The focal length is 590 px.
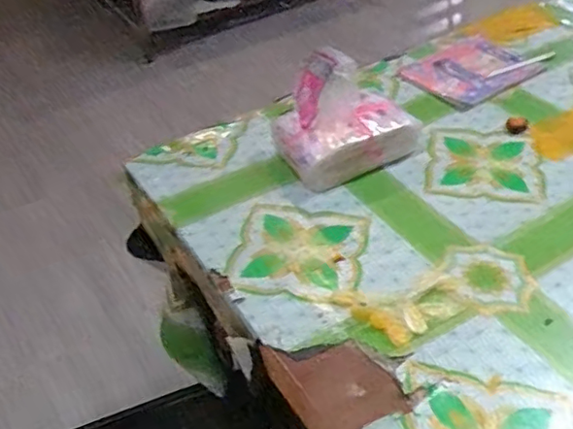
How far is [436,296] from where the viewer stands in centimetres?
61.1

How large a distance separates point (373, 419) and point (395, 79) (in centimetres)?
61.2

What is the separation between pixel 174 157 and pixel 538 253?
0.493 metres

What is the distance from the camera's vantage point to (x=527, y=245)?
0.675 meters

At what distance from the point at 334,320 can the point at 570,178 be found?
1.263 feet

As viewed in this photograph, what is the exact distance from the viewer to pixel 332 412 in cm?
52.5

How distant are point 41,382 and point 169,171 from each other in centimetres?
82.9

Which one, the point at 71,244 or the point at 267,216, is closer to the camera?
the point at 267,216

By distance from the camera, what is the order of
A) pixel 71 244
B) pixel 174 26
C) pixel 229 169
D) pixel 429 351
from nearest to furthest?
1. pixel 429 351
2. pixel 229 169
3. pixel 71 244
4. pixel 174 26

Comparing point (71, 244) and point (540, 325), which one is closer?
point (540, 325)

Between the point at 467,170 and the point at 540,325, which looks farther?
the point at 467,170

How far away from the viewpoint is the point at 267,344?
0.573m

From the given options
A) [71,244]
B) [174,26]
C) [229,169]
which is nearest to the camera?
[229,169]

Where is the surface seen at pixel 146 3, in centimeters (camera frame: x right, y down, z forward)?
(-63.4, -95.5, 265.5)

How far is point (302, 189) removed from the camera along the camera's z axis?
29.76 inches

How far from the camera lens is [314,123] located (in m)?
0.752

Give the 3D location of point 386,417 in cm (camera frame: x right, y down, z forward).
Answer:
(8.5, 17.5, 50.4)

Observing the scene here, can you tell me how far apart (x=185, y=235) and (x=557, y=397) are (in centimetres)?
42.7

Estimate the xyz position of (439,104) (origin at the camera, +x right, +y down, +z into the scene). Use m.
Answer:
(0.236, -0.170, 0.906)

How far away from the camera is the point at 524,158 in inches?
30.97

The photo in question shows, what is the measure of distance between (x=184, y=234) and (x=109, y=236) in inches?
38.04

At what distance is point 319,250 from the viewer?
67.6 cm

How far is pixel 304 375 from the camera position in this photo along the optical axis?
55.2 centimetres
